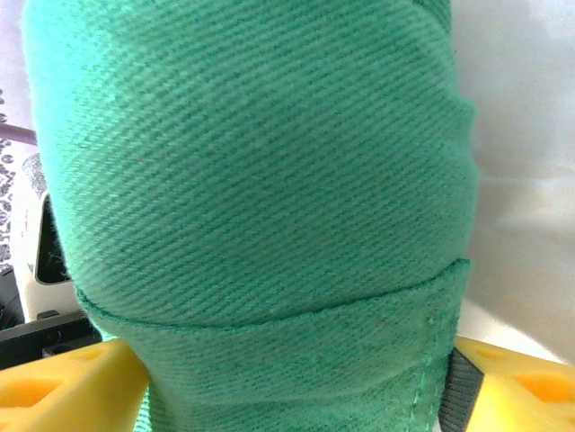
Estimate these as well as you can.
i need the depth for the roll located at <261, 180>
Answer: 6.0 centimeters
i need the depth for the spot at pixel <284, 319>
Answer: 6.7 centimeters
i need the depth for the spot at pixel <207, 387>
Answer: 7.2 centimeters
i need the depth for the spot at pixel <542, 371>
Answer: 7.1 centimeters
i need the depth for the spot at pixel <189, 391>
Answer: 7.2 centimeters
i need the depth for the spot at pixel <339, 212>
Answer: 6.4 centimeters
